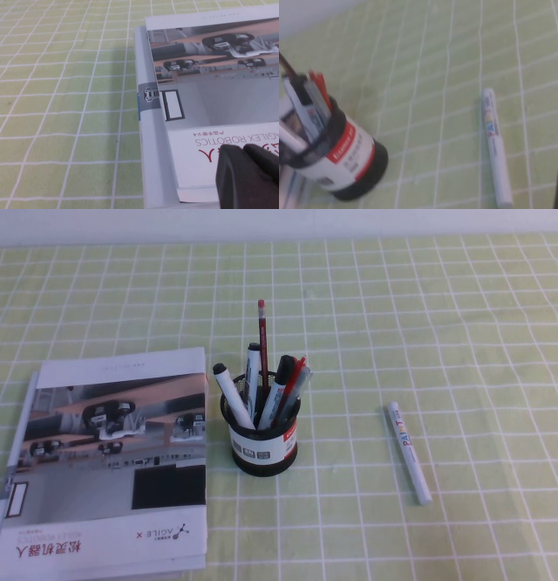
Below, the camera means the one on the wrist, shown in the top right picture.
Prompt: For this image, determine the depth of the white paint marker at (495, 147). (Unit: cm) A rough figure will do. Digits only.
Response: 38

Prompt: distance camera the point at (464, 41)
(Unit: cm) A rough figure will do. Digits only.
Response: 55

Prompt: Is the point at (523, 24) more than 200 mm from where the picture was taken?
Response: Yep

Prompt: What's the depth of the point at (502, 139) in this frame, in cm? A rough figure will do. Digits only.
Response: 39

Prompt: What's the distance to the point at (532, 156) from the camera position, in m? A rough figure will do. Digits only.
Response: 0.36

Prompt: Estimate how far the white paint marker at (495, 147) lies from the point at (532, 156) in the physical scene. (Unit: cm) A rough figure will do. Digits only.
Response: 3

